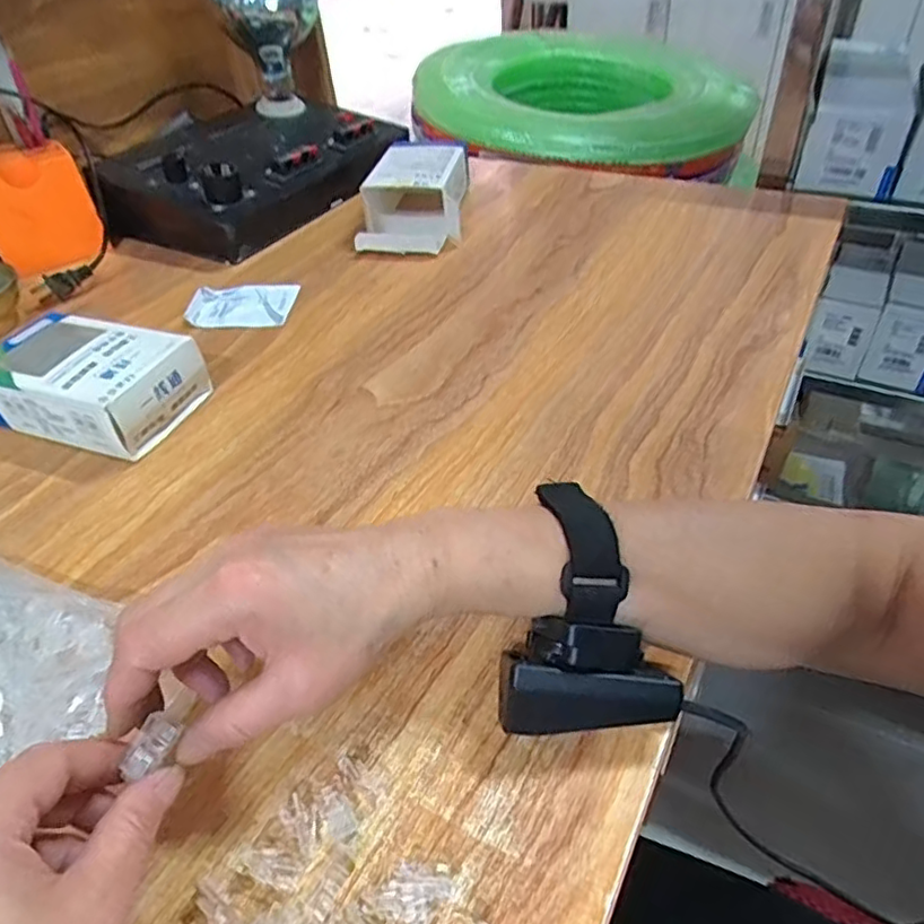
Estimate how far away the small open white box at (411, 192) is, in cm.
68.4
